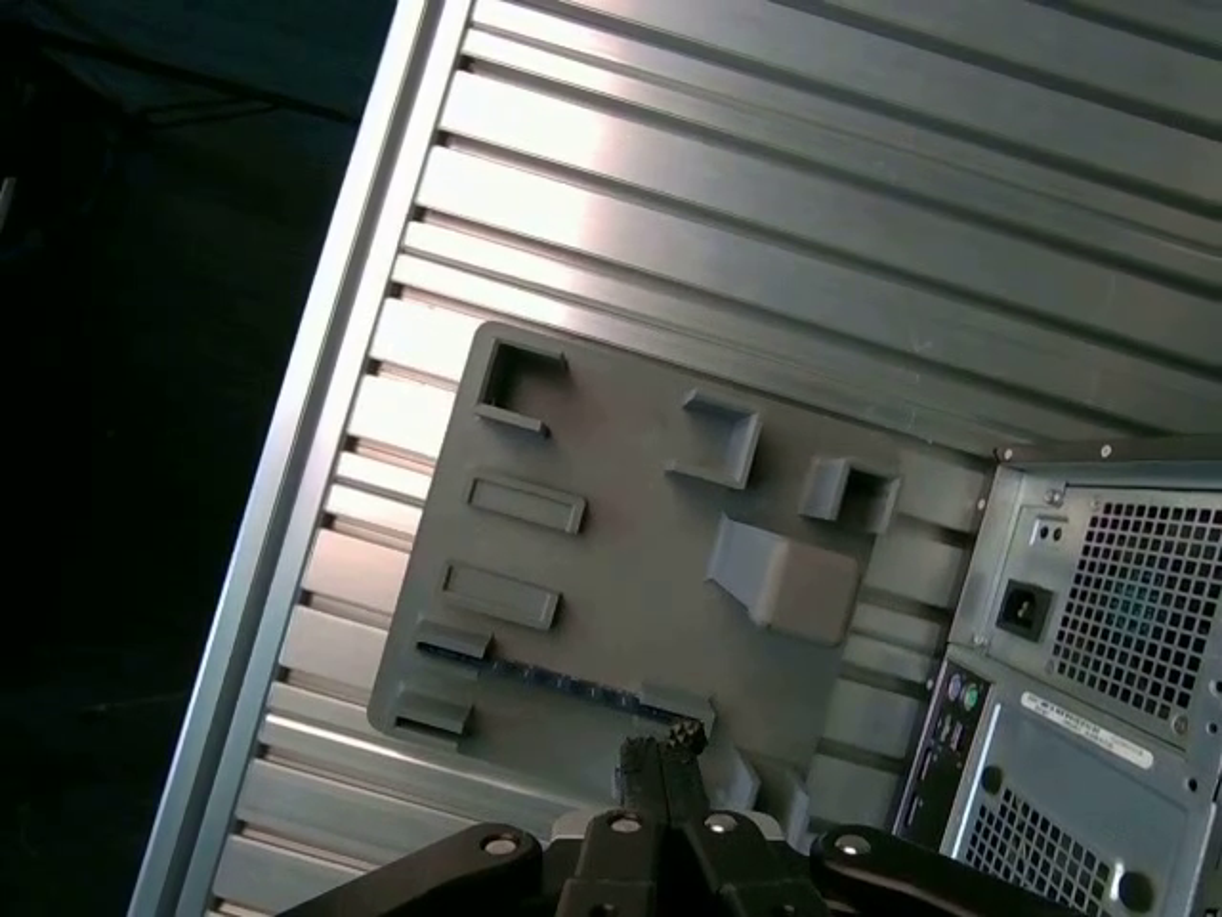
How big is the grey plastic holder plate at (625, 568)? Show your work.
Real size: about 20.8 cm
Opposite edges: (576, 785), (697, 376)
Size in the image = sqrt((697 - 576)^2 + (785 - 376)^2) = 427 px
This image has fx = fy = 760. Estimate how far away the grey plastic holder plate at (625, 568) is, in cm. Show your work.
Depth = focal length * real size / size in the image = 760 * 20.8 / 427 = 37.0 cm
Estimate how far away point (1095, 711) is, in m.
0.263
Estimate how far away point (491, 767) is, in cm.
37.3
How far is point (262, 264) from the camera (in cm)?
118.0
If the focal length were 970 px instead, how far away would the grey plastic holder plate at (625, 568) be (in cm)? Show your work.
Depth = focal length * real size / size in the image = 970 * 20.8 / 427 = 47.3 cm
